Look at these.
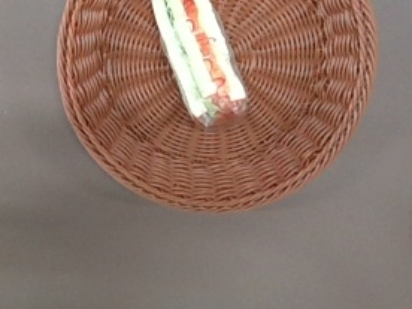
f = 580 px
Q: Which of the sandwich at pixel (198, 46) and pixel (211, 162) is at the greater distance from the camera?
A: pixel (211, 162)
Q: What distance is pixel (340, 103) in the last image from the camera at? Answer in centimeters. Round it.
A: 57
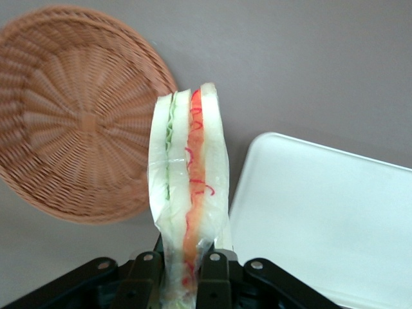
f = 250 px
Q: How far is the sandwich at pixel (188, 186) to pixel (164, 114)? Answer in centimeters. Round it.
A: 5
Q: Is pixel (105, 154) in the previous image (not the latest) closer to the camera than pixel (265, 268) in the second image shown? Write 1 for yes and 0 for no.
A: 0
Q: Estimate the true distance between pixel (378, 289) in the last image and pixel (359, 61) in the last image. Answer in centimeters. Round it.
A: 39
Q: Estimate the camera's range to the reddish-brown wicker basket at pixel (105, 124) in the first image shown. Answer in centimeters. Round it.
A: 57
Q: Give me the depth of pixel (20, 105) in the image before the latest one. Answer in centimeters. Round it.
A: 59
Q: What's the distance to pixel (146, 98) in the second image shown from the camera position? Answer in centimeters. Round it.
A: 36
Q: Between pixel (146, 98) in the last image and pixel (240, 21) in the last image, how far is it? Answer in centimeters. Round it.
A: 17
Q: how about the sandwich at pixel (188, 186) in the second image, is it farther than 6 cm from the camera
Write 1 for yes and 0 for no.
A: 1
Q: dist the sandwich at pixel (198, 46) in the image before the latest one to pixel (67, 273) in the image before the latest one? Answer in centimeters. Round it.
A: 31
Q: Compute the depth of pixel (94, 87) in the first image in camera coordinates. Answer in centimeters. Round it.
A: 56
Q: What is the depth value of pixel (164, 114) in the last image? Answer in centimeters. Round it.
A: 16
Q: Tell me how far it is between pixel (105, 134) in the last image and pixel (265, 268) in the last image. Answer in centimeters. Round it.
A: 34
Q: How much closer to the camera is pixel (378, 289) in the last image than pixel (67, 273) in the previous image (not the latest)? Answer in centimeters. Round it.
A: 20
